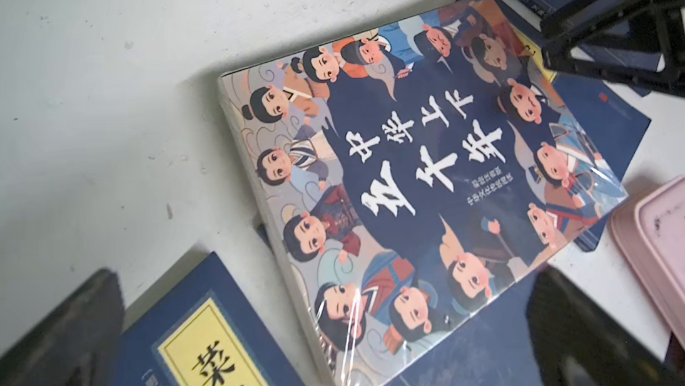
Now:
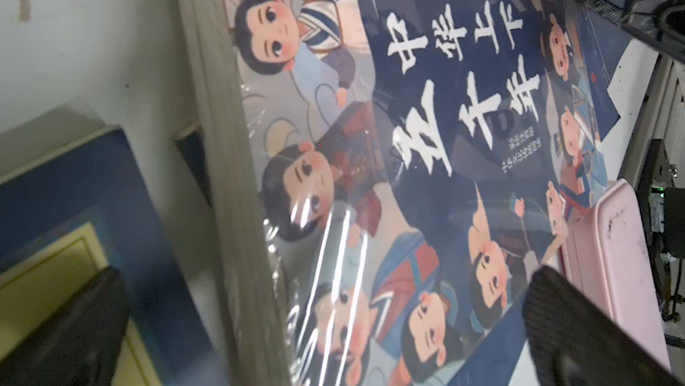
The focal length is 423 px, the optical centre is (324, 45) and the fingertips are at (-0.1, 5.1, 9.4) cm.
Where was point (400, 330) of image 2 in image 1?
[388, 308]
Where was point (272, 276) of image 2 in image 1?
[297, 280]
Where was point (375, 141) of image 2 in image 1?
[349, 204]
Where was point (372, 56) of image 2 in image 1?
[338, 159]
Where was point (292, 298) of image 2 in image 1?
[309, 291]
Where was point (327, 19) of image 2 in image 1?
[306, 149]
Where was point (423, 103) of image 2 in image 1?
[382, 175]
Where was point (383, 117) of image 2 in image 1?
[353, 190]
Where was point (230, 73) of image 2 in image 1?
[258, 195]
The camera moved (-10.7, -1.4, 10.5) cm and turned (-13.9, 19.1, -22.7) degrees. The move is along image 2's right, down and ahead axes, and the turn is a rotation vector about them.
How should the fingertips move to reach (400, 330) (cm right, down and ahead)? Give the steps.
In image 1: (388, 308)
Lens distortion: small
Without the rotation = (388, 308) rotated by (13.9, -19.1, 22.7) degrees = (169, 168)
Disparity in x = 169 - 400 = -231 px
Pixels from centre = 169 - 324 = -155 px
Depth = (focal length * move right - pixels from centre * move ahead) / disparity = (423 * (-10.7) - (-155) * 10.5) / (-231) = (-4526.1 - (-1627.5)) / (-231) = -2898.6 / (-231) = 12.5 cm
Right of the camera: about 2.3 cm
Down from the camera: about 7.8 cm
From the fingertips = (right, down, depth) - fingertips = (2.3, 7.8, 12.5) - (-0.1, 5.1, 9.4) = (2.4, 2.7, 3.1) cm
Between the fingers? no
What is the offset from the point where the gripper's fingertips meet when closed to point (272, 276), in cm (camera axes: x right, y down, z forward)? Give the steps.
In image 1: (297, 280)
Lens distortion: small
Without the rotation = (297, 280) rotated by (13.9, -19.1, 22.7) degrees = (86, 123)
Disparity in x = 86 - 272 = -186 px
Pixels from centre = 86 - 324 = -238 px
Depth = (focal length * move right - pixels from centre * move ahead) / disparity = (423 * (-10.7) - (-238) * 10.5) / (-186) = (-4526.1 - (-2499)) / (-186) = -2027.1 / (-186) = 10.9 cm
Right of the camera: about -1.3 cm
Down from the camera: about 5.6 cm
From the fingertips = (right, down, depth) - fingertips = (-1.3, 5.6, 10.9) - (-0.1, 5.1, 9.4) = (-1.2, 0.5, 1.5) cm
Between the fingers? maybe
